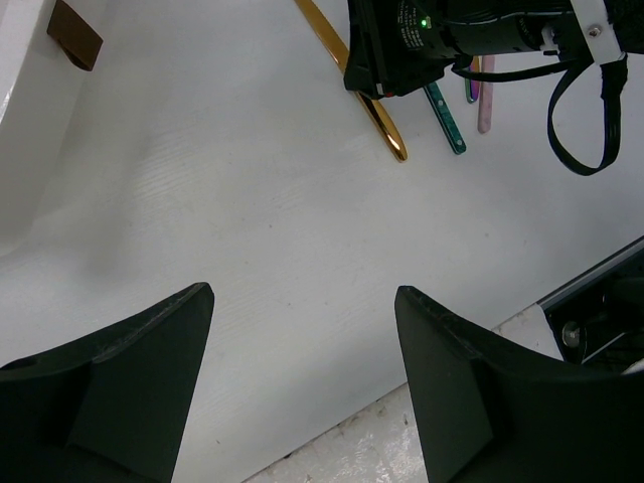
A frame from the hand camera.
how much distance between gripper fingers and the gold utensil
0.327 meters.
